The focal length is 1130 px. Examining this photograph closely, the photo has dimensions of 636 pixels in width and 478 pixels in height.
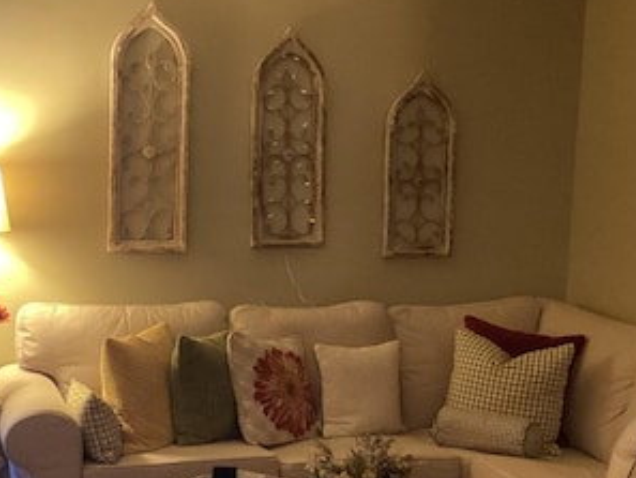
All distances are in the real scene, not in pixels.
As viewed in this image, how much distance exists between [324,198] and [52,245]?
1.20 m

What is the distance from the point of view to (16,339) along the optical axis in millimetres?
4552

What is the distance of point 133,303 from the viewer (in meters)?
4.77

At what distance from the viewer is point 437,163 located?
5.13 metres

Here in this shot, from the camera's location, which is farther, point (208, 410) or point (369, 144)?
point (369, 144)

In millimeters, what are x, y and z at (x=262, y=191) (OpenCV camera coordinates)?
(-242, -203, 4895)

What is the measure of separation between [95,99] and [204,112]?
0.47 metres

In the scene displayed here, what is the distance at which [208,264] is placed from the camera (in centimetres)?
487

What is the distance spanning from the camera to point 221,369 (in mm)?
4283

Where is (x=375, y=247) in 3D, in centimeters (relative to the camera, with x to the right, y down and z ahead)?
(26, 4, 509)

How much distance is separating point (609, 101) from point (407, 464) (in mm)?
2568

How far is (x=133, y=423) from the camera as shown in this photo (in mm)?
4075

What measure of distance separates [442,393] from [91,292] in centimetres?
153

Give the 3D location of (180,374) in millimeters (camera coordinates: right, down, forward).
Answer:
(-515, 507, 4215)

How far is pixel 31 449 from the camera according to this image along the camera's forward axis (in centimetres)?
372

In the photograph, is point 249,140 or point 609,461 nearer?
point 609,461

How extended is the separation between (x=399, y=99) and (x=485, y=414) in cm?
149

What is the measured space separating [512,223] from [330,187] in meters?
0.90

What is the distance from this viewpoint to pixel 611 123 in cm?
506

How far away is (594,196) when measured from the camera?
5.18m
